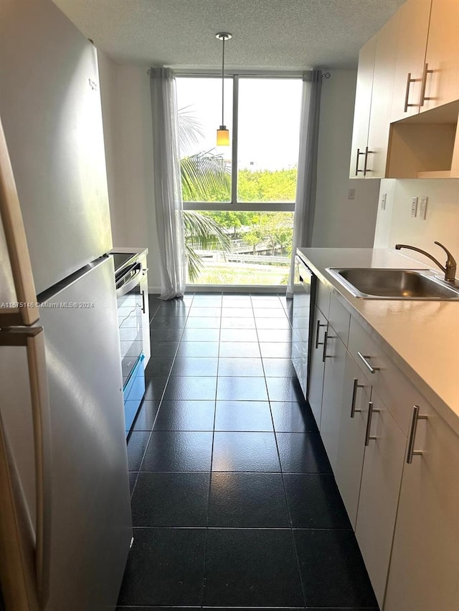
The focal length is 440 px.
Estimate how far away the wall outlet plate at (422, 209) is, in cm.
249.4
